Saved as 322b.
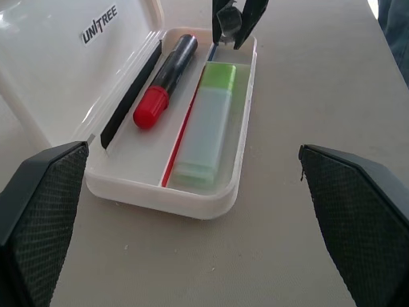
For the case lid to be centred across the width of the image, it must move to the right.
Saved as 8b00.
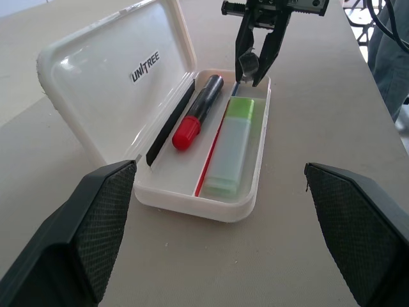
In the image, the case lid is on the left.
